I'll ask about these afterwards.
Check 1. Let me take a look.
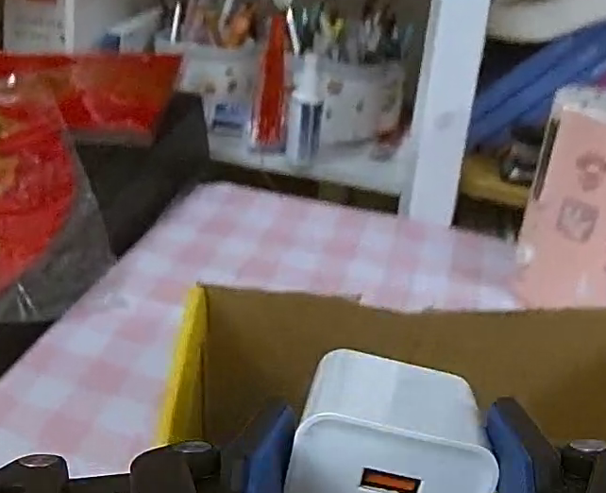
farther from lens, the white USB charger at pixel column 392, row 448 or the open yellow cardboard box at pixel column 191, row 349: the open yellow cardboard box
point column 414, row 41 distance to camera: 760 mm
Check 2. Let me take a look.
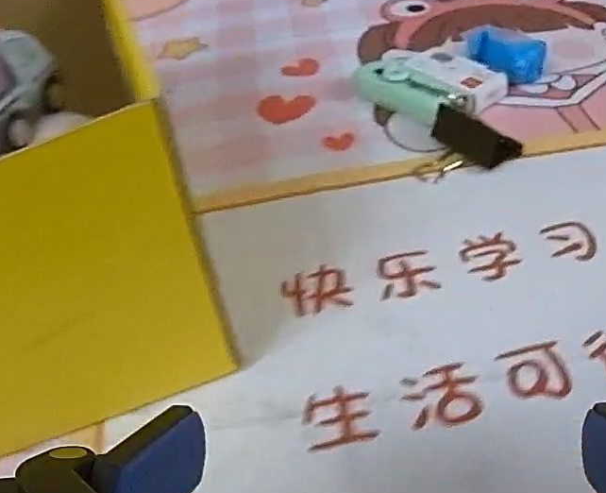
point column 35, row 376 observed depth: 226 mm
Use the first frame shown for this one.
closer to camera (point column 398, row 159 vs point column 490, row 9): point column 490, row 9
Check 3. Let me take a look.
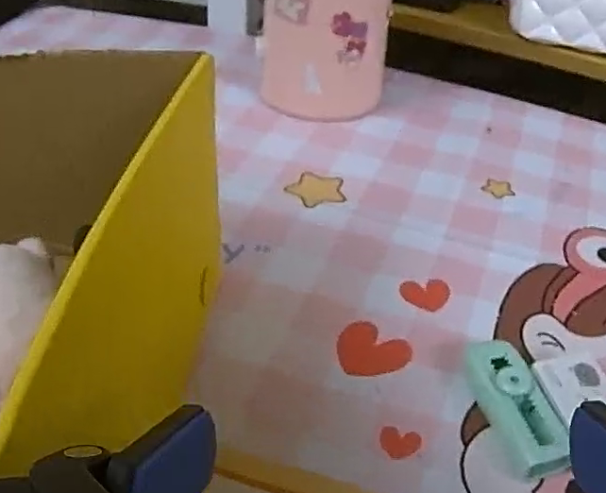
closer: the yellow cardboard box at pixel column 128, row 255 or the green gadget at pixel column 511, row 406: the yellow cardboard box
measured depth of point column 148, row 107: 287 mm
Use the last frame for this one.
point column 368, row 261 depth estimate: 360 mm
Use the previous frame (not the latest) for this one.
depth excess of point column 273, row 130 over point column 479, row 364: 134 mm
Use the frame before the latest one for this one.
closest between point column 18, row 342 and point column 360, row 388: point column 18, row 342
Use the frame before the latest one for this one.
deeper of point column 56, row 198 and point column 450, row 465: point column 450, row 465
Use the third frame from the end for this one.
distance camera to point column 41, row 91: 638 mm
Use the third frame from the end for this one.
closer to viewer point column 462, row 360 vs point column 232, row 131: point column 462, row 360
